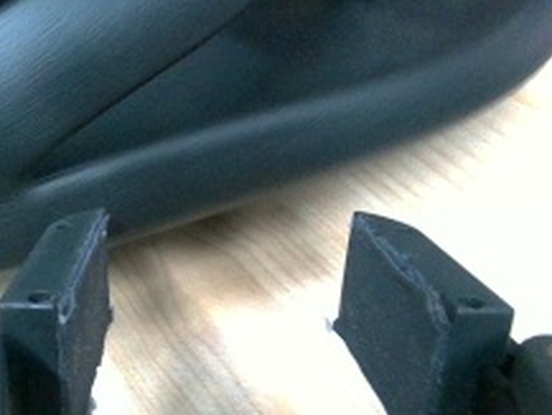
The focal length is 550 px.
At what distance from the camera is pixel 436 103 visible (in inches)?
5.53

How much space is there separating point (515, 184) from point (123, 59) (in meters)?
0.12

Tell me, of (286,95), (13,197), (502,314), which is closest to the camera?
(502,314)

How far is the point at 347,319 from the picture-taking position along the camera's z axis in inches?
4.02

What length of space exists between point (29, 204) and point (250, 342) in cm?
6.7

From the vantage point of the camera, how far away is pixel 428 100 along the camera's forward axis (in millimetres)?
142

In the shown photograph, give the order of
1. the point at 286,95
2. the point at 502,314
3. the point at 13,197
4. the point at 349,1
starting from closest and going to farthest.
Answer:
the point at 502,314, the point at 13,197, the point at 286,95, the point at 349,1

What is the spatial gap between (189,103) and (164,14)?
52 millimetres

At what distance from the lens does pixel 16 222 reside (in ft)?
0.32

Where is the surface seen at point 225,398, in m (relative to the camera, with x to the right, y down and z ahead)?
(-0.012, 0.046, 0.130)

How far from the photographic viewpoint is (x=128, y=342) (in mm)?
134

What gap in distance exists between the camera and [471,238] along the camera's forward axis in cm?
16.4

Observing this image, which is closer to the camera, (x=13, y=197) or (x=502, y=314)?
(x=502, y=314)

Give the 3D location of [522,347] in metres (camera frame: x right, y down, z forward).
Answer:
(0.029, 0.017, 0.073)

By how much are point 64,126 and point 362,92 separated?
70mm

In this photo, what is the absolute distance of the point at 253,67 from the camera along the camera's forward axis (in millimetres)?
177

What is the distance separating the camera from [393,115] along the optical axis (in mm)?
139

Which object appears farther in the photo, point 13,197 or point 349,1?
point 349,1

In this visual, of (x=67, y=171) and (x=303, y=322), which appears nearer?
(x=67, y=171)

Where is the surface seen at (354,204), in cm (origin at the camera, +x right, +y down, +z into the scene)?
(2.2, -0.1, 16.5)

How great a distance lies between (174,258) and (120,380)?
0.118 ft

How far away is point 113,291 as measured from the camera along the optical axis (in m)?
0.14
